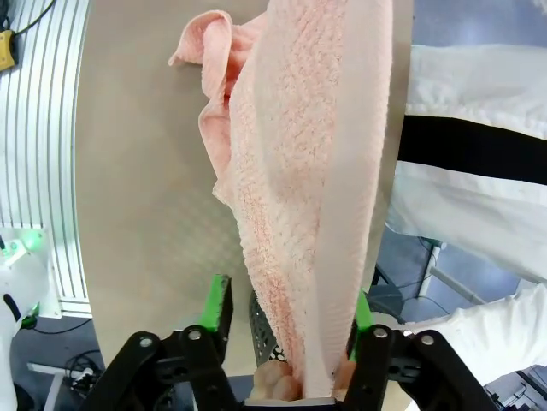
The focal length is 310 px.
The camera sees the surface at (85, 224) at a depth of 0.465 m.
The distance between the lens and the surface at (211, 122) is 0.468 m.
From the viewpoint of this photo, the surface at (60, 319) is 1.385 m away.
